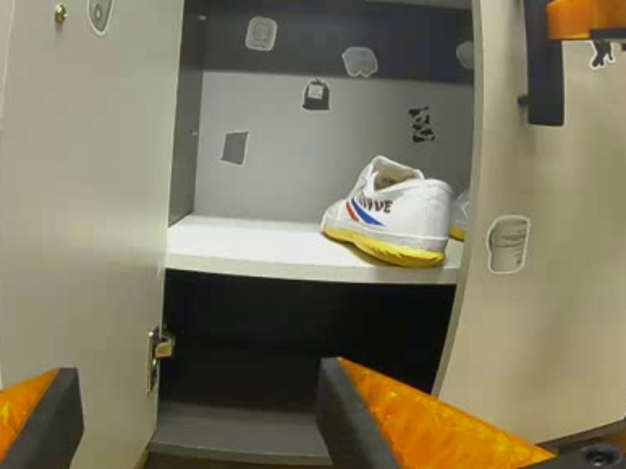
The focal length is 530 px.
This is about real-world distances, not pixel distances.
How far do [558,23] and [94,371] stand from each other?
380 millimetres

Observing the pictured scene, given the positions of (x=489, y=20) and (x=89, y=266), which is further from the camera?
(x=489, y=20)

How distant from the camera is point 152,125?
0.32 metres

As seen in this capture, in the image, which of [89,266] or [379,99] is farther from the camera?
[379,99]

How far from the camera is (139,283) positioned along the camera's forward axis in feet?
1.12

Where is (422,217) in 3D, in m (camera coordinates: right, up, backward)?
(0.088, 0.013, -0.408)

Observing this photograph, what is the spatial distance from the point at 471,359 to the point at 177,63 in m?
0.36

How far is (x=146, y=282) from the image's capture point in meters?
0.36

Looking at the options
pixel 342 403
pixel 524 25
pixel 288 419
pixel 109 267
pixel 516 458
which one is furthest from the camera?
pixel 288 419

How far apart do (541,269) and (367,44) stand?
41.8cm

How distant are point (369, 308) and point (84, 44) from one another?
60.8 centimetres

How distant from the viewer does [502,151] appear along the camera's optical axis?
367mm

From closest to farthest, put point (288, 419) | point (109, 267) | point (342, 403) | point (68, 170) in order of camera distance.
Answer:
point (342, 403) → point (68, 170) → point (109, 267) → point (288, 419)

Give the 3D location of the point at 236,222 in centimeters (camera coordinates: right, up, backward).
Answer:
(-9.0, 1.6, -61.4)

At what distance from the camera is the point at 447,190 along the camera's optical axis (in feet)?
1.35

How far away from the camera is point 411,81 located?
0.66 meters

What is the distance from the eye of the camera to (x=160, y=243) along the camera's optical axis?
0.39 m

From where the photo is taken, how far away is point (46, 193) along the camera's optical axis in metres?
0.18

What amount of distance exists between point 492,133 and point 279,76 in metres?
0.36

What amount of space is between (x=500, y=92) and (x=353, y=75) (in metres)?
0.33

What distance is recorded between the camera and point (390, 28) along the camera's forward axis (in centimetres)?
63.9

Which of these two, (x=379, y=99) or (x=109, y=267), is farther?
(x=379, y=99)

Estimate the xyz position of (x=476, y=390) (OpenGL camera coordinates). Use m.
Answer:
(0.142, -0.152, -0.407)
